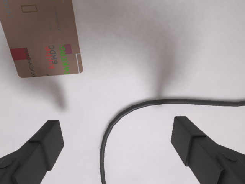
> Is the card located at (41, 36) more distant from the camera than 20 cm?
no
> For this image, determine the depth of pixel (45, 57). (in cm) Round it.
10 cm
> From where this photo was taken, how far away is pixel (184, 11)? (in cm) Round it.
10 cm
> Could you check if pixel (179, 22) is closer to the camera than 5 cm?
no
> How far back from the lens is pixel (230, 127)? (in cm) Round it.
14 cm
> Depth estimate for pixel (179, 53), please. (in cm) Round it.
11 cm
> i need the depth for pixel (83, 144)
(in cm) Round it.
13 cm
